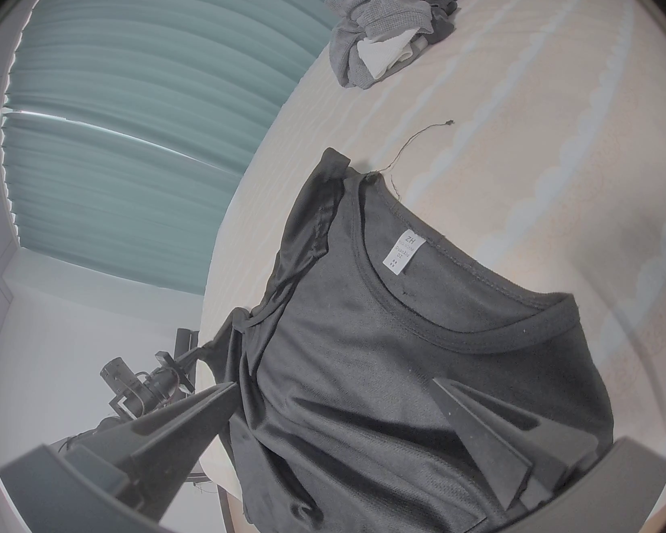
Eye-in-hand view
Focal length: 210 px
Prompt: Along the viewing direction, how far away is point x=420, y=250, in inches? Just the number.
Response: 5.5

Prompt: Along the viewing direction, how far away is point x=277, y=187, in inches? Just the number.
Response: 18.2

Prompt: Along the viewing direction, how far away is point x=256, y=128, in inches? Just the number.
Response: 49.3

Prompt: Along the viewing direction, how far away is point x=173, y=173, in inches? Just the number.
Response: 50.0

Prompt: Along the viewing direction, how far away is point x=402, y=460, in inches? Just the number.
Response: 3.5

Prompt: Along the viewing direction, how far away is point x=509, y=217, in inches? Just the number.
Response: 3.9

